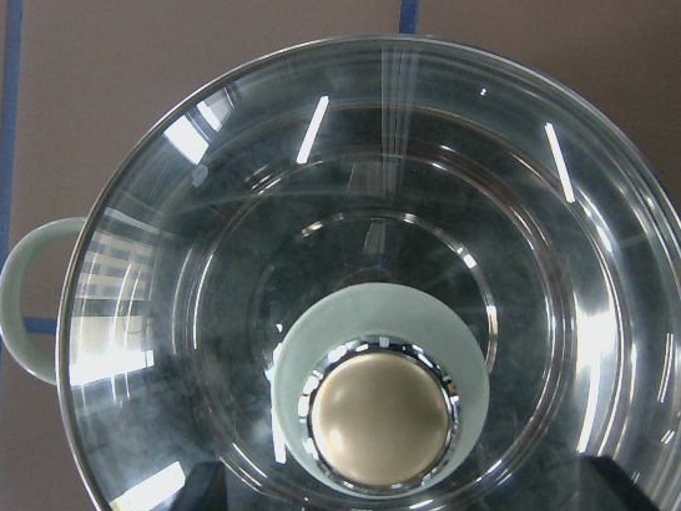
Compare the knob seen at <383, 423> with the surface at <450, 52>: which one is closer to the camera?
Answer: The knob seen at <383, 423> is closer.
which is nearer, the surface at <54, 168> or the surface at <505, 84>
Answer: The surface at <505, 84>, it seems.
Who is nearer to the camera, the surface at <649, 338> or the surface at <307, 358>?
Answer: The surface at <307, 358> is closer.
